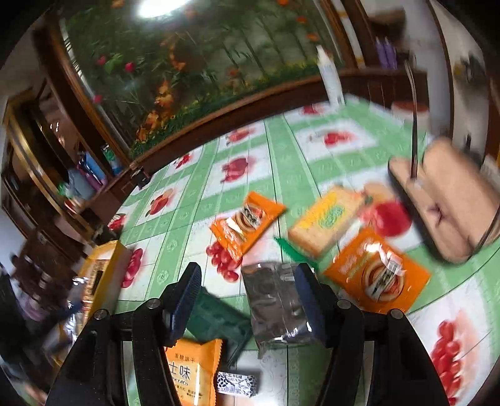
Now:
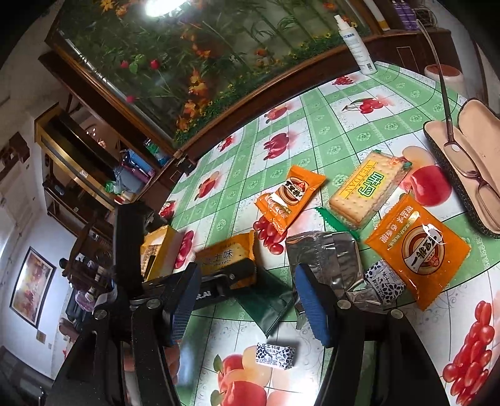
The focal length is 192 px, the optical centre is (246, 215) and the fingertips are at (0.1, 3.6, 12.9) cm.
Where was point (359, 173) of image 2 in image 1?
[320, 205]
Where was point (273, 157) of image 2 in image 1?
[230, 180]
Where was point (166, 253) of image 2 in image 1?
[114, 269]
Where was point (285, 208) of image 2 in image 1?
[241, 235]
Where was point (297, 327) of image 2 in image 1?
[258, 356]
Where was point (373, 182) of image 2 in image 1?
[334, 215]
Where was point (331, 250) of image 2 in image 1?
[290, 281]
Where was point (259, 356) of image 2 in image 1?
[221, 384]
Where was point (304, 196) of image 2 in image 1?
[261, 225]
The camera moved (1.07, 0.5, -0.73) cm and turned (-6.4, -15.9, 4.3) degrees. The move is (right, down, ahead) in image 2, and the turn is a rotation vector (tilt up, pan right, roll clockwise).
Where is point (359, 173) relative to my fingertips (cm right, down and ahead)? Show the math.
Match in image 1: (320, 205)
Lens distortion: too large to triangulate
Depth by eye ≈ 17.3 cm
Right of the camera ≈ 11.8 cm
Down from the camera ≈ -4.4 cm
Offset = (right, down, depth) − fingertips = (11.8, -4.4, 17.3) − (0.1, 3.6, 12.9) = (11.7, -8.0, 4.4) cm
Is that point where the fingertips would close? no
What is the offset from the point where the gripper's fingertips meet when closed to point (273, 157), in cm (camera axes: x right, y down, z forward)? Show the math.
Match in image 1: (230, 180)
Lens distortion: small
Without the rotation = (230, 180) rotated by (6.4, 15.9, -4.3) degrees = (281, 156)
Shift in x = 281 − 273 = 8 px, too small to triangulate
Depth by eye ≈ 35.0 cm
Right of the camera ≈ 5.0 cm
Down from the camera ≈ -11.0 cm
Offset = (right, down, depth) − fingertips = (5.0, -11.0, 35.0) − (0.1, 3.6, 12.9) = (4.9, -14.6, 22.1) cm
Is that point where the fingertips would close? no
